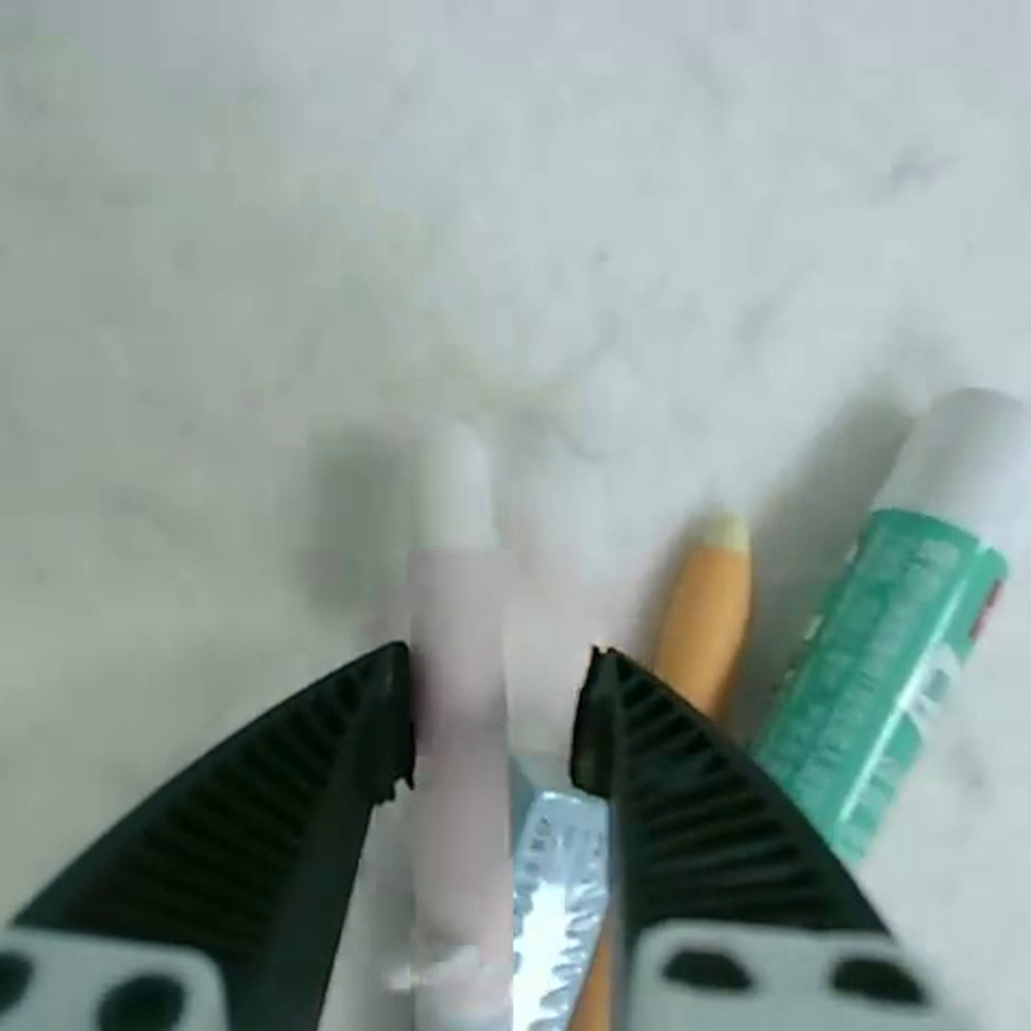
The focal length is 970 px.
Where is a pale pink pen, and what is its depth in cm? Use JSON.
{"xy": [460, 804], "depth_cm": 13.4}
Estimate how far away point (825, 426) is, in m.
0.162
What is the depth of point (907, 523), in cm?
14.8
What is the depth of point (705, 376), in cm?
15.8
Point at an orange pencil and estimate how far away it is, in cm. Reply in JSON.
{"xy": [709, 606], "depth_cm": 15.4}
